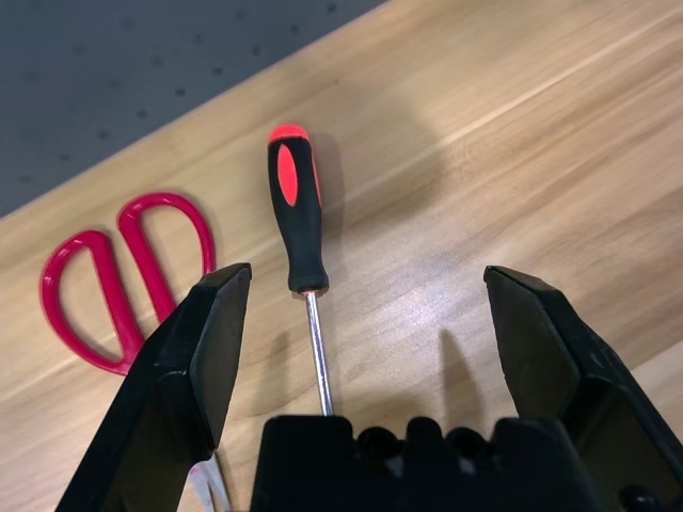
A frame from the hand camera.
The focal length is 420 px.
Prompt: depth from camera for the orange-and-black-handled screwdriver located at (295, 191)
A) 205 mm B) 146 mm C) 288 mm
Response: A

Prompt: The red-handled scissors located at (91, 239) width?
A) 83 mm B) 43 mm
Response: B

Prompt: How far apart, point to point, are the orange-and-black-handled screwdriver located at (295, 191) and the red-handled scissors located at (91, 239)?
A) 58 mm B) 116 mm
Response: B

